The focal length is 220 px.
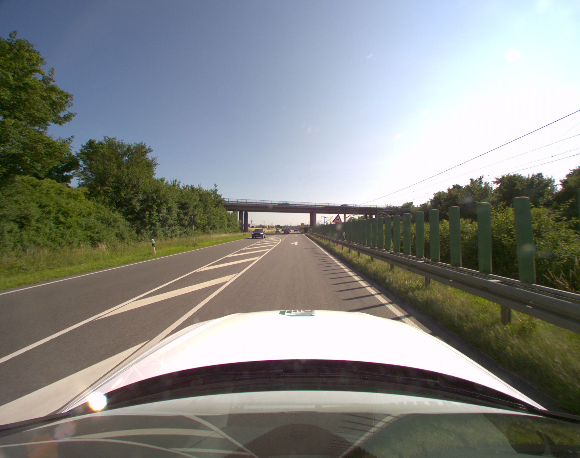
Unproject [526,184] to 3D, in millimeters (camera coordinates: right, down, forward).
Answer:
(34775, -6367, 32511)

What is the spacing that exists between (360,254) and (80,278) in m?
11.2

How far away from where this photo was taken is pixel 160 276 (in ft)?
23.5

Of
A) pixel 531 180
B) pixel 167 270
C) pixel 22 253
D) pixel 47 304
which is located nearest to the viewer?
pixel 47 304

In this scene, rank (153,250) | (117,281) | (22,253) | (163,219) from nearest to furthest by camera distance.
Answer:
1. (117,281)
2. (22,253)
3. (153,250)
4. (163,219)

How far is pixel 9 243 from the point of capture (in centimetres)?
910

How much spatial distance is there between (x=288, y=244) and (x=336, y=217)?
18.4 ft

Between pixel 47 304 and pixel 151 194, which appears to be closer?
pixel 47 304

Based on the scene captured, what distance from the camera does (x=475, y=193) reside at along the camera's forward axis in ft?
139

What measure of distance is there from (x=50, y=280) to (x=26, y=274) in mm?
2354

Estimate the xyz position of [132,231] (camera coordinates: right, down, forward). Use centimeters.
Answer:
(-1238, 28, 1660)

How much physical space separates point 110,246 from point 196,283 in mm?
12150

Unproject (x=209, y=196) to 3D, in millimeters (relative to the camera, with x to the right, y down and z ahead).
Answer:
(-12921, -4684, 32970)

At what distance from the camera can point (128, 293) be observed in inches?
208

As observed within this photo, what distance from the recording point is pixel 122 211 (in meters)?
17.5

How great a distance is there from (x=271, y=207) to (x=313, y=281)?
57.2 meters

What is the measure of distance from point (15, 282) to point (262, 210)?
60.9 m

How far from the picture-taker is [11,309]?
4.29 meters

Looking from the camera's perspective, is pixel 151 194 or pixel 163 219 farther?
pixel 163 219

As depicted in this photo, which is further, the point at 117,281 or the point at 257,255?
the point at 257,255

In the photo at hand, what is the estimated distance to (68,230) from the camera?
1164cm

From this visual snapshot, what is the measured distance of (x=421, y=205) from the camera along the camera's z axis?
6032 cm

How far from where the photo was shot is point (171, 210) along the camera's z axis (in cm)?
2022
